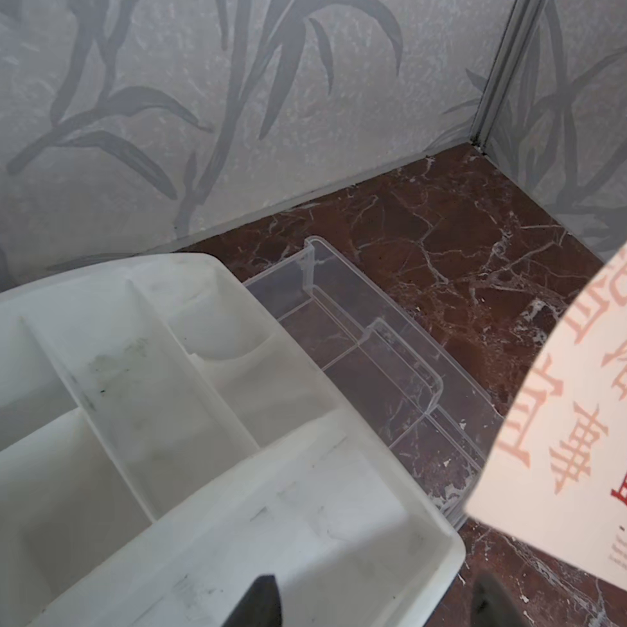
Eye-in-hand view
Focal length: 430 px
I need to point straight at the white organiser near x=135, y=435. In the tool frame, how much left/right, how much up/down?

13.4 centimetres left, 6.1 centimetres down

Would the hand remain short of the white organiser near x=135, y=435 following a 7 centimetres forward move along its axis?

Yes

